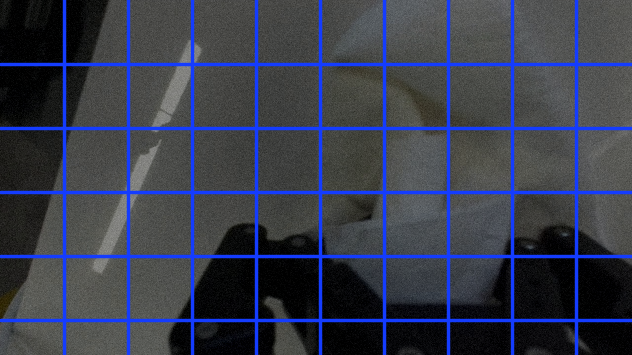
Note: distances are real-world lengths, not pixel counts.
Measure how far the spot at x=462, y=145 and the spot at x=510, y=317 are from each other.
6.9 centimeters

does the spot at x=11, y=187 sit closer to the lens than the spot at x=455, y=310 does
no

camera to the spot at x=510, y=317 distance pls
7.9 centimeters

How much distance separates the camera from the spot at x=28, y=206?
161.1 centimeters

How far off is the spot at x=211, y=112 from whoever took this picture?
16.4 centimeters

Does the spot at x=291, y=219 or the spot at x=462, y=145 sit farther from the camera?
the spot at x=291, y=219

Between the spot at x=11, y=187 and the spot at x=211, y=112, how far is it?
194.8 centimeters

